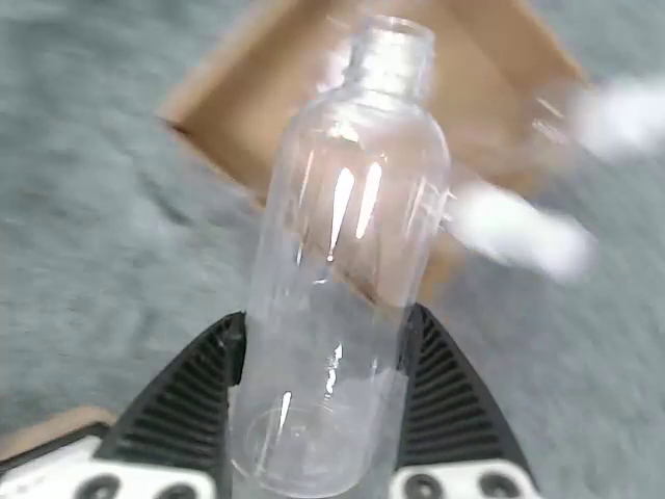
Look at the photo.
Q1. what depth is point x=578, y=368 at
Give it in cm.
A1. I'd say 32.2 centimeters.

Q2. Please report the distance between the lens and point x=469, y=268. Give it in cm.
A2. Roughly 29.5 centimeters from the viewpoint.

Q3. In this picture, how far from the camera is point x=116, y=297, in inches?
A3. 10.2 inches from the camera.

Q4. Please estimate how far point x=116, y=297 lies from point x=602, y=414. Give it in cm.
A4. Estimated: 32.9 centimeters.

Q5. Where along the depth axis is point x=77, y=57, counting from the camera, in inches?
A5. Its depth is about 9.3 inches.

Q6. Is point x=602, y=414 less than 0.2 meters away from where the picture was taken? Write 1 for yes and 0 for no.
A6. 0

